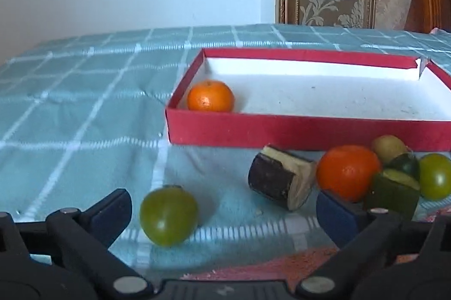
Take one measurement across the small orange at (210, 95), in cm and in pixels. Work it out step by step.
True size ≈ 4.2 cm
Endpoints: (187, 95), (234, 96)
Size in pixels = √((234 − 187)² + (96 − 95)²) = 47 px
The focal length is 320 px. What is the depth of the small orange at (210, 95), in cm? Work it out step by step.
Depth = focal length × true size / size in pixels = 320 × 4.2 / 47 = 28.6 cm
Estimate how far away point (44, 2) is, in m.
0.765
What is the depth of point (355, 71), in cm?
40.0
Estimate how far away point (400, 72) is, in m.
0.393
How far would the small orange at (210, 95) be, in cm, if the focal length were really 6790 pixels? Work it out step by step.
Depth = focal length × true size / size in pixels = 6790 × 4.2 / 47 = 606.8 cm
